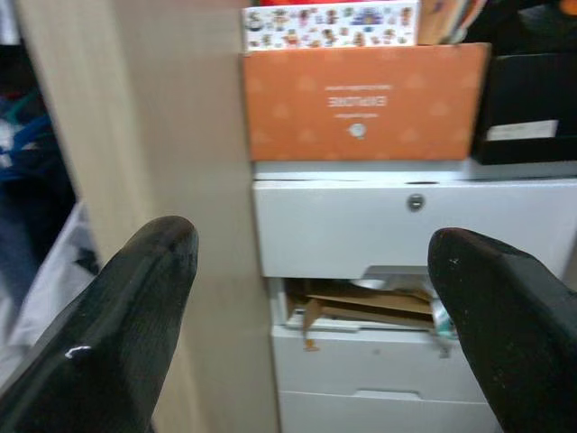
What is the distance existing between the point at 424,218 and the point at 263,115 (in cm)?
24.0

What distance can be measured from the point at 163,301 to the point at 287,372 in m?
0.618

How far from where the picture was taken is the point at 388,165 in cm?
46.2

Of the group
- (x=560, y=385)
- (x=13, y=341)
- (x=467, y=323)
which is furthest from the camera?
(x=13, y=341)

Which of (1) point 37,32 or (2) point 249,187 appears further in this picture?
(2) point 249,187

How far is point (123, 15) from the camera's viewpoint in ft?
0.546

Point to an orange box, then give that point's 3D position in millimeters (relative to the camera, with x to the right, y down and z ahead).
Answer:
(361, 105), at (83, -126, 420)

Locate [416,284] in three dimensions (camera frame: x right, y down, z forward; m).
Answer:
(0.192, 0.106, 0.552)

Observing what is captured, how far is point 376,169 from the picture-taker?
1.525 ft

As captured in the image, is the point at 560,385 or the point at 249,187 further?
the point at 249,187

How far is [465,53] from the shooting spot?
39.0 cm

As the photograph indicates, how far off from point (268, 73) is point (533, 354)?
0.401 meters

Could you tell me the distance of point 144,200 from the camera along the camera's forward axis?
18.8 centimetres

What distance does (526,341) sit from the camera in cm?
6.3

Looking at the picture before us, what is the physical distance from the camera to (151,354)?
0.229 feet

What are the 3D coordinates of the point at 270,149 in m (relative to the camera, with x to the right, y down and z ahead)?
(-0.024, -0.081, 0.456)

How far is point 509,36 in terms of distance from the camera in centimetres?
41.0

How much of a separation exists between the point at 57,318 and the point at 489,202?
19.19 inches
